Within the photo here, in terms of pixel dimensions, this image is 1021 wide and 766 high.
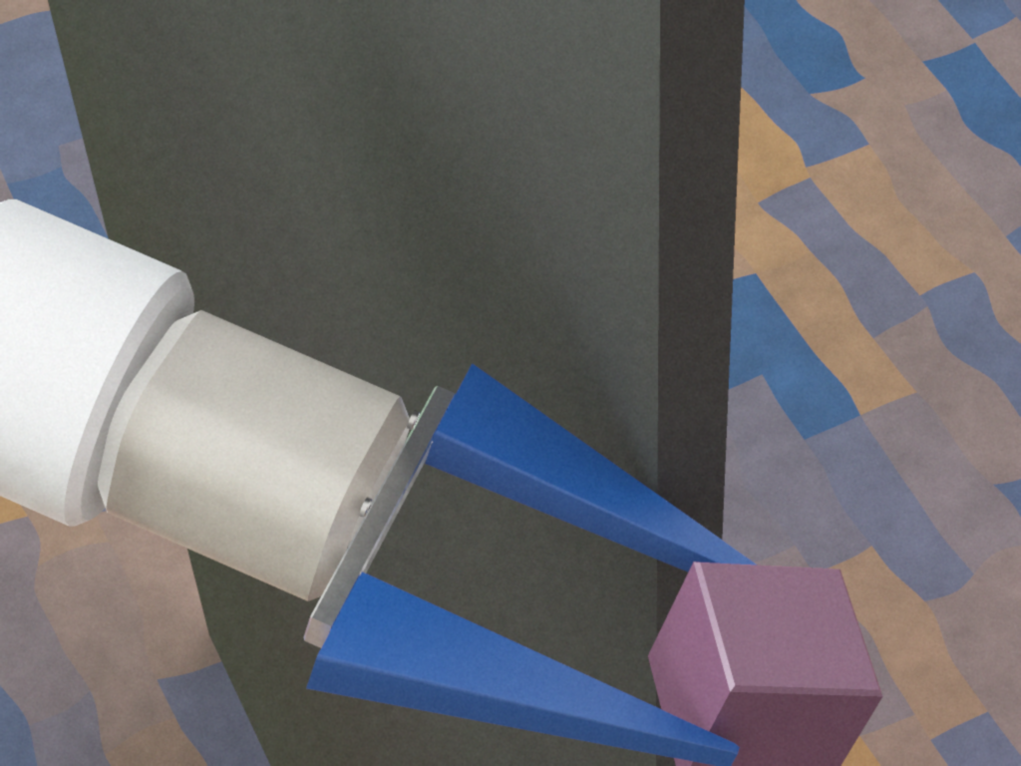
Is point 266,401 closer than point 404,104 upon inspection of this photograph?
Yes

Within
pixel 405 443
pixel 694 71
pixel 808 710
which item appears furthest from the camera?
pixel 405 443

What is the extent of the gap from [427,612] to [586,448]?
0.077 meters

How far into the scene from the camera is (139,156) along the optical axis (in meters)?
1.285

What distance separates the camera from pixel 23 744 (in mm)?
1869

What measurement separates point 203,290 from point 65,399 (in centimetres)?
69.1

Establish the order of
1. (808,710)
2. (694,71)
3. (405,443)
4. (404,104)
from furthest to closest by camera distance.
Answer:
(404,104)
(405,443)
(808,710)
(694,71)

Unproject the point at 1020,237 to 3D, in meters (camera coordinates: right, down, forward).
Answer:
(0.471, -0.134, 2.172)

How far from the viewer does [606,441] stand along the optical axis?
0.636 m

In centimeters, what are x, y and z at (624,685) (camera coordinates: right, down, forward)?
(3.5, 9.2, 71.4)

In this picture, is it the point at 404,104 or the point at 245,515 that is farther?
the point at 404,104

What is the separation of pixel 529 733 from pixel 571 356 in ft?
0.890

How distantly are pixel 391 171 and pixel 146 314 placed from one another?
0.203 m

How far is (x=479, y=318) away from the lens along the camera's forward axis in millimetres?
717

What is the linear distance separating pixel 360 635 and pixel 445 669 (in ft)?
0.070

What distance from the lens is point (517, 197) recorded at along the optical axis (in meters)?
0.630

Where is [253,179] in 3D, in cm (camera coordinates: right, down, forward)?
(-10.8, -8.5, 98.6)

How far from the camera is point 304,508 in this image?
0.558 m

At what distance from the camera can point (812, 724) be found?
1.847ft

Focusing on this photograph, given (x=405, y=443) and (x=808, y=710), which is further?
(x=405, y=443)

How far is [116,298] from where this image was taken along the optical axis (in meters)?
0.563

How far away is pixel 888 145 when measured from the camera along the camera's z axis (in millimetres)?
2257

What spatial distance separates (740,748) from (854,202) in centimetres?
168.6
